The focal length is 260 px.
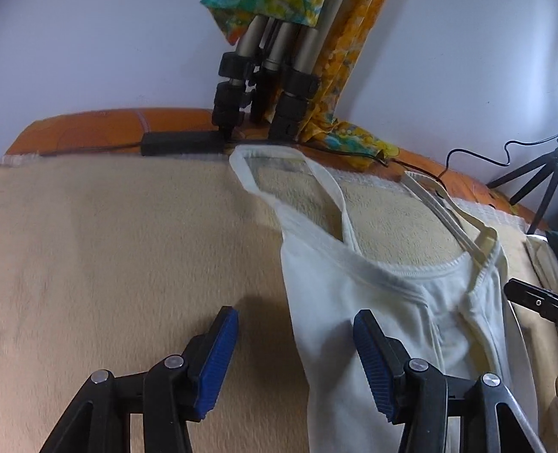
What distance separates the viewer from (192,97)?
241 millimetres

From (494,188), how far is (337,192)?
1.395ft

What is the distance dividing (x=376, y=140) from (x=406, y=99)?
6.6cm

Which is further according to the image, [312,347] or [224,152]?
[224,152]

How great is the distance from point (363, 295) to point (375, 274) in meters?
0.014

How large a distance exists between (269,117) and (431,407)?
0.830 feet

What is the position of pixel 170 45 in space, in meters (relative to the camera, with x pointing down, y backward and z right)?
(-0.173, -0.189, -0.104)

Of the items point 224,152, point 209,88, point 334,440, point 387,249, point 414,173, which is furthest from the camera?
point 414,173

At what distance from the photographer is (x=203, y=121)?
237 mm

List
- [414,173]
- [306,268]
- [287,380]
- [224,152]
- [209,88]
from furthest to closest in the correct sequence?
[414,173] > [209,88] > [224,152] > [306,268] > [287,380]

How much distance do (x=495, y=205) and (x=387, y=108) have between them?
27.2cm

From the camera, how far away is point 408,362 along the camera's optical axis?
7.0 centimetres

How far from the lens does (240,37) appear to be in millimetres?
155

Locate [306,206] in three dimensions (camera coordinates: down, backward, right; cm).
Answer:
(-1.4, -18.4, 1.9)

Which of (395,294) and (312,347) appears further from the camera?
(395,294)

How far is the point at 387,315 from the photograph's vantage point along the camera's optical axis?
128 millimetres

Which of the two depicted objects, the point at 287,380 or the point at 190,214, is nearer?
the point at 287,380

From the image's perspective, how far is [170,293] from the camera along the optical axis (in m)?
0.122

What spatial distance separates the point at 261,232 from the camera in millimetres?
159

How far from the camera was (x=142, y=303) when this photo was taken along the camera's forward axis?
0.375 ft

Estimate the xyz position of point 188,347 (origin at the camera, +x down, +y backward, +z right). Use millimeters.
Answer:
(43, -84, -33)

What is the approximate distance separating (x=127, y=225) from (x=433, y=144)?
0.372 m

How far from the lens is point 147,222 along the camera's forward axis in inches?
5.60
